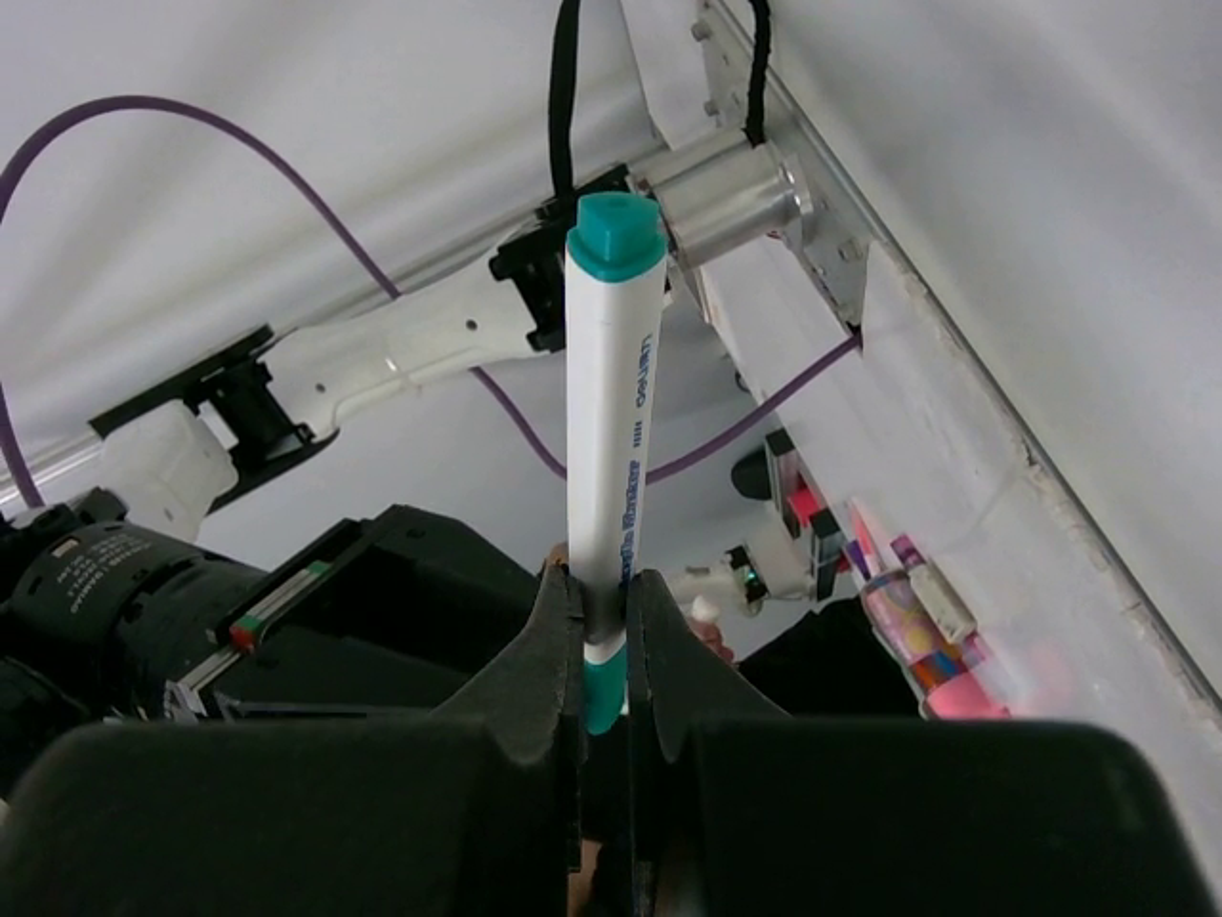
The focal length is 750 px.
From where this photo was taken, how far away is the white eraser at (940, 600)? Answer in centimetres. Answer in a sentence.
The white eraser at (940, 600) lies at roughly 51 centimetres from the camera.
